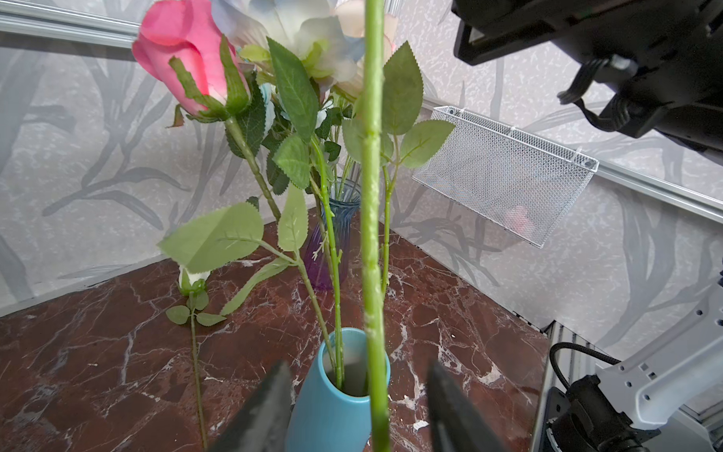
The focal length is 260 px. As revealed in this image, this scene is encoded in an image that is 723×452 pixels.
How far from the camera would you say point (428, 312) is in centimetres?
62.6

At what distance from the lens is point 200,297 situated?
1.658 feet

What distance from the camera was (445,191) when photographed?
0.708 metres

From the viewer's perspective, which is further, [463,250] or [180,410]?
[463,250]

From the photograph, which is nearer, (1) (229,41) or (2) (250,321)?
(1) (229,41)

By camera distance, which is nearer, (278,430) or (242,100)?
(278,430)

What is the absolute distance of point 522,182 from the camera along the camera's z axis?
1.971ft

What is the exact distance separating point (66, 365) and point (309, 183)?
0.478 m

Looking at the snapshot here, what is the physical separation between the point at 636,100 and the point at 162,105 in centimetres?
61.8

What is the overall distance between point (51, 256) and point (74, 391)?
9.20 inches

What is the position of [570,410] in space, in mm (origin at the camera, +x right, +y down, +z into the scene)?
(331, 274, 429)

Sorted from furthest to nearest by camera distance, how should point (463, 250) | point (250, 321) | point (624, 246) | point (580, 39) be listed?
point (463, 250) > point (624, 246) > point (250, 321) > point (580, 39)

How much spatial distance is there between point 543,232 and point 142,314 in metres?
0.806

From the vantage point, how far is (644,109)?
0.159 metres

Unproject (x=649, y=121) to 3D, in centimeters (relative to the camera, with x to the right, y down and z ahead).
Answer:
(17.5, -6.0, 16.3)

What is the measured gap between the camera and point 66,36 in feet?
1.074

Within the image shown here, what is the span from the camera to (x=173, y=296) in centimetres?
49.9

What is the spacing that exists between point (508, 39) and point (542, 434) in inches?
22.98

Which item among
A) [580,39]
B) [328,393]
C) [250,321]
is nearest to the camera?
[580,39]

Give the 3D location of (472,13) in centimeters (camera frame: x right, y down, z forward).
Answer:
(4.4, -7.9, 10.5)

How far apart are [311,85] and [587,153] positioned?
0.658m

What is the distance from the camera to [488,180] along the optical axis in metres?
0.644

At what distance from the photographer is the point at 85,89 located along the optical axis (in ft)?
1.265
